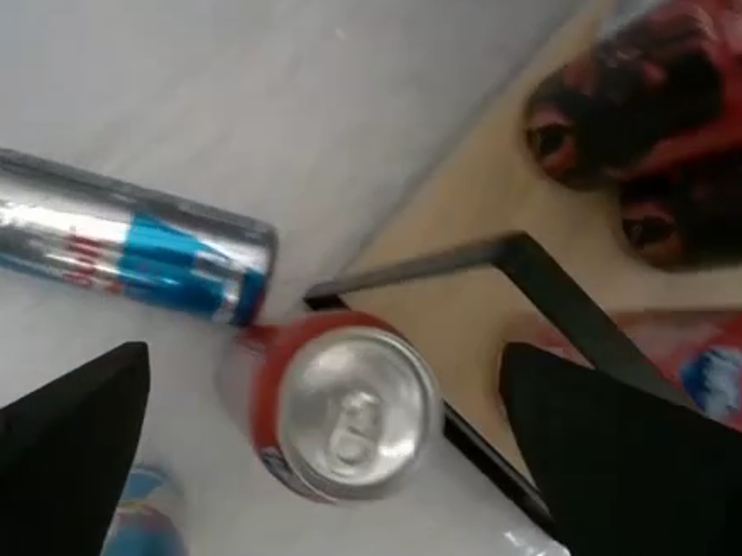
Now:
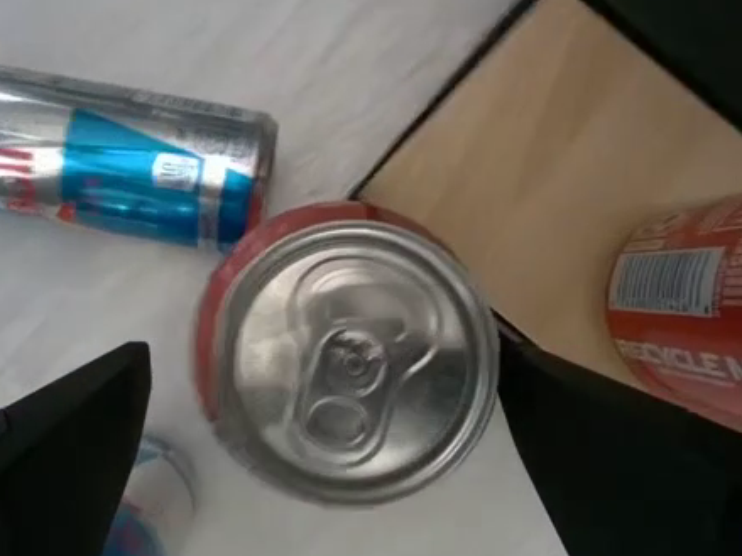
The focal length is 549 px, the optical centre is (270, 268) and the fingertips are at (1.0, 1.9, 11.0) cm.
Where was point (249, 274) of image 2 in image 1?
[303, 363]
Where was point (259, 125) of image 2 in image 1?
[270, 236]
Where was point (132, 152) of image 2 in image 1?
[178, 249]
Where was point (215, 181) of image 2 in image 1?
[238, 276]
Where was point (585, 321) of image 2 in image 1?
[481, 394]
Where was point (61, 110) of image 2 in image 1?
[124, 211]
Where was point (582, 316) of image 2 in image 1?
[479, 388]
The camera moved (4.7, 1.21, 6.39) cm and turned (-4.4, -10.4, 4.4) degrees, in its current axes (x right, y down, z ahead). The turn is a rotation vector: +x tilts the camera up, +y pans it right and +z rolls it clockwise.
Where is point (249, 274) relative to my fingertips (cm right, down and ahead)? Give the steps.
Same point in image 1: (303, 363)
Lens distortion: small
Corrected for the turn = (303, 363) rotated by (4.4, 10.4, -4.4) degrees = (410, 315)
Disparity in x = 410 - 249 = 161 px
Pixels from centre = 410 - 270 = 140 px
Depth = (focal length * move right - pixels from centre * move ahead) / disparity = (549 * 4.7 - 140 * 6.39) / 161 = (2580.3 - 894.6) / 161 = 1685.7 / 161 = 10.5 cm
Right of the camera = (x - centre x) * depth / focal length = (249 - 270) * 10.5 / 549 = -0.4 cm
Down from the camera = (y - centre y) * depth / focal length = (274 - 268) * 10.5 / 549 = 0.1 cm
From the fingertips = (right, down, depth) - fingertips = (-0.4, 0.1, 10.5) - (1.0, 1.9, 11.0) = (-1.4, -1.8, -0.5) cm
Would closing now pinch that exact spot? no
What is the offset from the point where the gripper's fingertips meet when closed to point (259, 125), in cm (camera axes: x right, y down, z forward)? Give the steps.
Same point in image 1: (270, 236)
Lens distortion: small
Corrected for the turn = (270, 236) rotated by (4.4, 10.4, -4.4) degrees = (367, 189)
Disparity in x = 367 - 259 = 108 px
Pixels from centre = 367 - 270 = 97 px
Depth = (focal length * move right - pixels from centre * move ahead) / disparity = (549 * 4.7 - 97 * 6.39) / 108 = (2580.3 - 619.83) / 108 = 1960.47 / 108 = 18.2 cm
Right of the camera = (x - centre x) * depth / focal length = (259 - 270) * 18.2 / 549 = -0.4 cm
Down from the camera = (y - centre y) * depth / focal length = (125 - 268) * 18.2 / 549 = -4.7 cm
From the fingertips = (right, down, depth) - fingertips = (-0.4, -4.7, 18.2) - (1.0, 1.9, 11.0) = (-1.4, -6.6, 7.2) cm
Would closing now pinch that exact spot? no
